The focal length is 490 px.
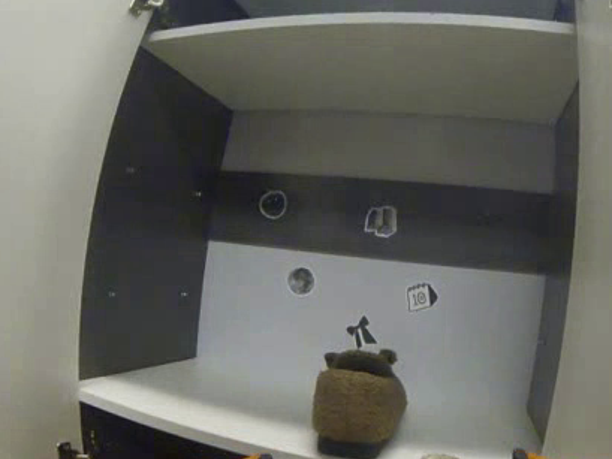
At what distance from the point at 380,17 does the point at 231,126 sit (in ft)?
1.224

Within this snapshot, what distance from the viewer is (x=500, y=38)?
39.9 cm

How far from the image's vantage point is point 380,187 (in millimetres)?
655

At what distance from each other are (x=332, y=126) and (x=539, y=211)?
324 mm

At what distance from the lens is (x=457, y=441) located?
1.352 feet

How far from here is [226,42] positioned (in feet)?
1.625

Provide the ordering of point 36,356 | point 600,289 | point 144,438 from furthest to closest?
1. point 144,438
2. point 36,356
3. point 600,289

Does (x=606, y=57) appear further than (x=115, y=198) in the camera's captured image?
No

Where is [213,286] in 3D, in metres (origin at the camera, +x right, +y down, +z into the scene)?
(-0.142, 0.095, 0.712)

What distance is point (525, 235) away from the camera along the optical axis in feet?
1.907

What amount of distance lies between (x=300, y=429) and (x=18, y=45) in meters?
0.489

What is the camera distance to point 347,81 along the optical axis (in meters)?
0.570

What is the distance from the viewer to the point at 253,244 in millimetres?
702

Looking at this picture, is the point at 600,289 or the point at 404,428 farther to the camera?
the point at 404,428

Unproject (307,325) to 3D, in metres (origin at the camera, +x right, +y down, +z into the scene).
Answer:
(0.000, 0.151, 0.659)

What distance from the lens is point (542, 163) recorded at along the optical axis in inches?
23.06

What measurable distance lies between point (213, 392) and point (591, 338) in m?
0.426

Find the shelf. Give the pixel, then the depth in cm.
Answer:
[235,405], 48.7 cm
